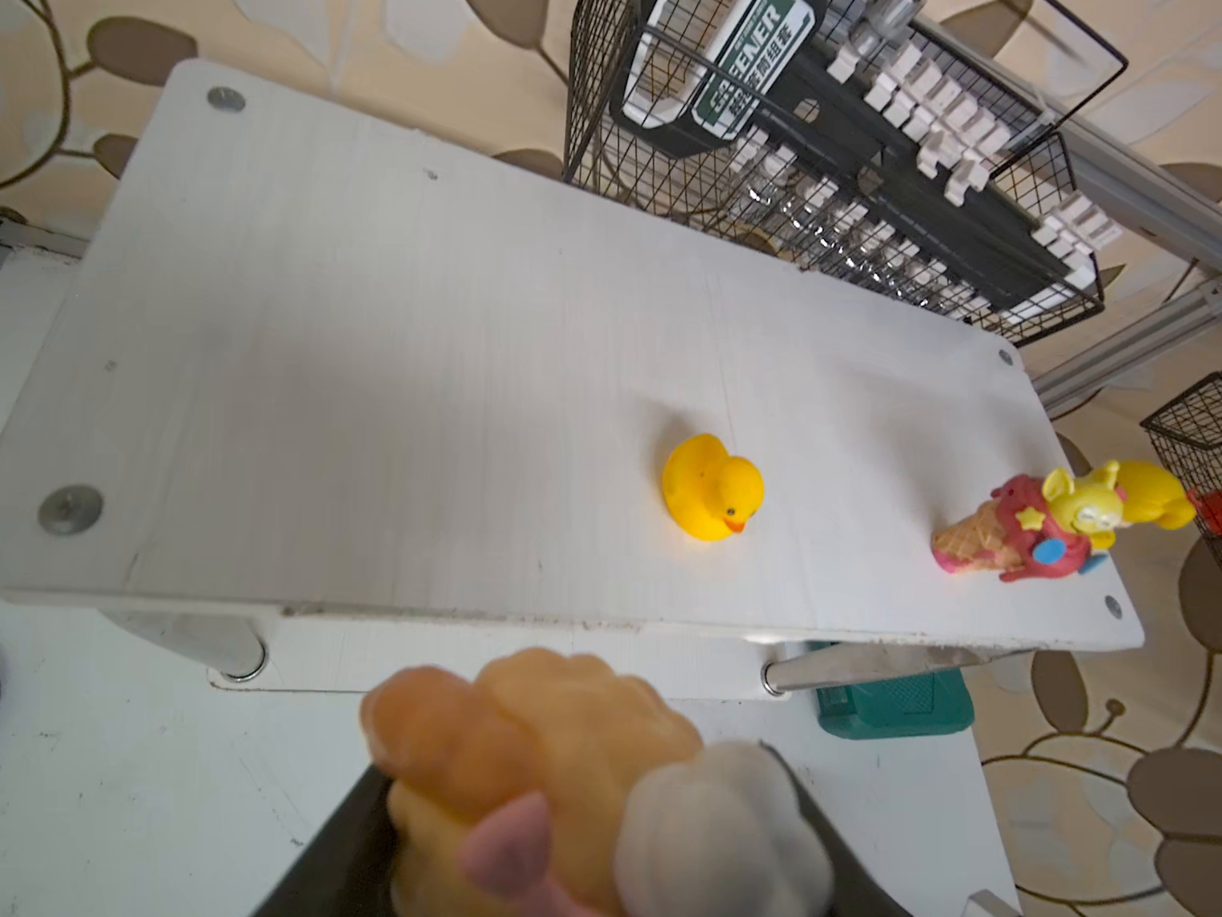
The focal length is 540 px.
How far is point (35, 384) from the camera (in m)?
0.15
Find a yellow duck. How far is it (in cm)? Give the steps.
Location: (713, 484)
Edge pixels: (668, 460), (748, 518)
Span in pixels = √((748 - 668)² + (518 - 460)²) = 99 px
Real span ≈ 3.8 cm
Depth = focal length × real span / span in pixels = 540 × 3.8 / 99 = 20.7 cm
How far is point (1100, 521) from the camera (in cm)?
20.6
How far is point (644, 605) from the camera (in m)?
0.19
